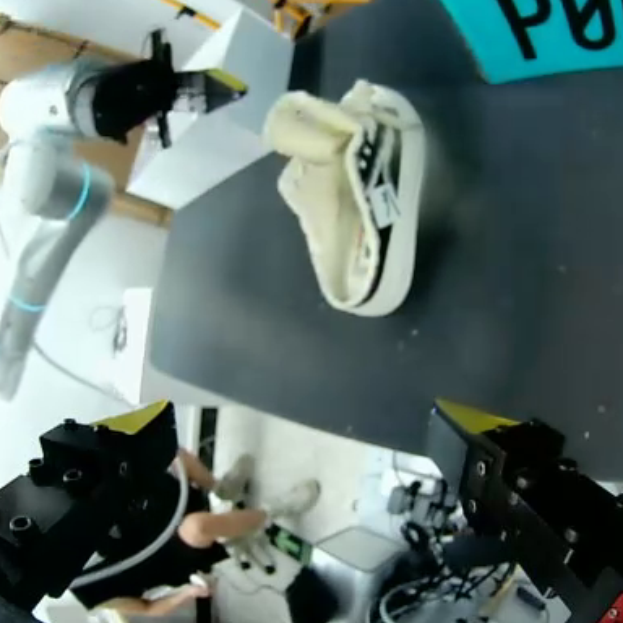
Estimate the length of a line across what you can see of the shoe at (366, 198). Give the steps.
Actual span: about 12.2 cm
Edge pixels: (294, 211), (421, 190)
Span in the image = sqrt((421 - 294)^2 + (211 - 190)^2) = 129 px
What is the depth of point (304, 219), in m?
0.32
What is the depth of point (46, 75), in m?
0.27
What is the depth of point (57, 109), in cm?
27.7
